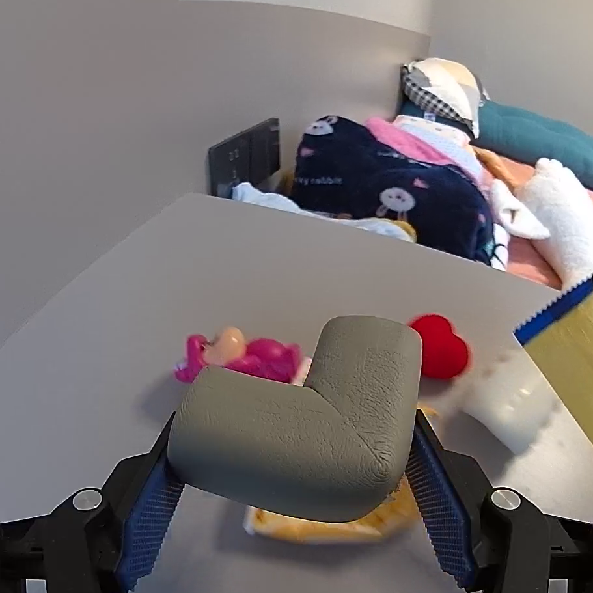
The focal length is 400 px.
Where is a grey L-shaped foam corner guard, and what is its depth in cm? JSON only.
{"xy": [297, 423], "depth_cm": 9.3}
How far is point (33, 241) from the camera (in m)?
0.254
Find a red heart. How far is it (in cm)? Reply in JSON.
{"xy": [439, 351], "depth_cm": 23.7}
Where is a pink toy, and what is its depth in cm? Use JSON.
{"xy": [238, 354], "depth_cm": 20.9}
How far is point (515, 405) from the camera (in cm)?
19.3
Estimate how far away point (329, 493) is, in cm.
8.7
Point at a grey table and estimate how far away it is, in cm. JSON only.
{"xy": [36, 384], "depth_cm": 22.4}
